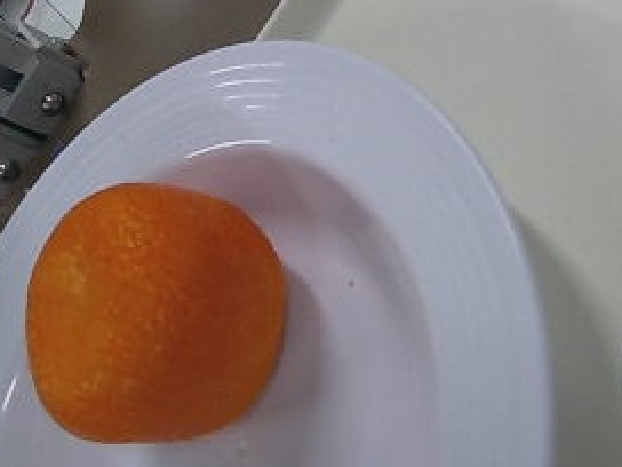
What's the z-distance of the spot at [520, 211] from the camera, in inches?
10.7 in
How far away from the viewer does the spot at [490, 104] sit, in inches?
11.3 in
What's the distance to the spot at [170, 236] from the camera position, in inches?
10.6 in
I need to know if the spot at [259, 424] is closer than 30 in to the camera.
yes
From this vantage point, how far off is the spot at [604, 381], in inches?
9.6 in
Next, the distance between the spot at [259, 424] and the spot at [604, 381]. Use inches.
4.0 in
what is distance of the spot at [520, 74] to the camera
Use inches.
11.1 in
